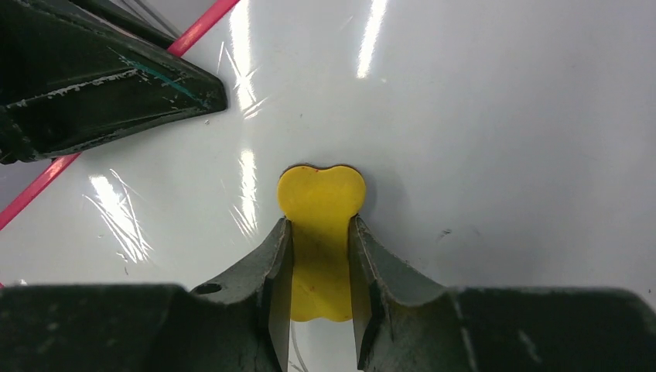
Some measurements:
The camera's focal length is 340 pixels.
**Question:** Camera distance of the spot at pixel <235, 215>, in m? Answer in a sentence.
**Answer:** The spot at pixel <235, 215> has a depth from the camera of 0.168 meters.

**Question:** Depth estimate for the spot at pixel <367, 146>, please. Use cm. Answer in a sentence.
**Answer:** Seen from the camera, the spot at pixel <367, 146> lies at a depth of 15.4 centimeters.

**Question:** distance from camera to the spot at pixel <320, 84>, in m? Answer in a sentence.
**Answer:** The range from the camera to the spot at pixel <320, 84> is 0.150 meters.

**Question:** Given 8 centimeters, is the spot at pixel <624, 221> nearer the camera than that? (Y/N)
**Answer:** N

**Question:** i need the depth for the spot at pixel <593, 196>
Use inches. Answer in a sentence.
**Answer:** In camera coordinates, the spot at pixel <593, 196> has a depth of 5.8 inches.

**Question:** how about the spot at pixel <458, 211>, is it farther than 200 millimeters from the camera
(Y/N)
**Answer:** N

